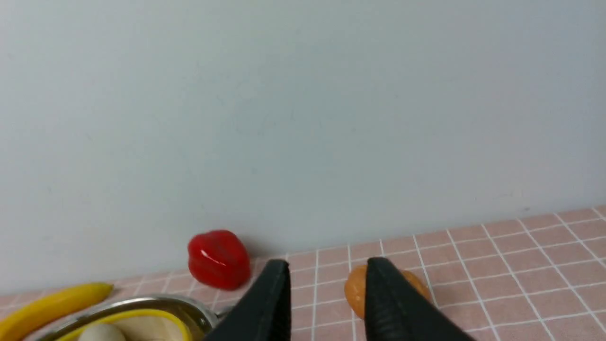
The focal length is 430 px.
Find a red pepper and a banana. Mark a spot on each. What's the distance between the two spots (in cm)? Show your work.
Red pepper: at (219, 259), depth ≈ 55.0 cm
Banana: at (70, 304), depth ≈ 58.7 cm
Gap across the image ≈ 22.1 cm
Depth gap = 58.7 - 55.0 = 3.7 cm
Total distance = √(gap across the image² + depth gap²) = √(22.1² + 3.7²) = 22.4 cm
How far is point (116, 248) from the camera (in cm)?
65.8
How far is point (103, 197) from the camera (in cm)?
61.4
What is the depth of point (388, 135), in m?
0.529
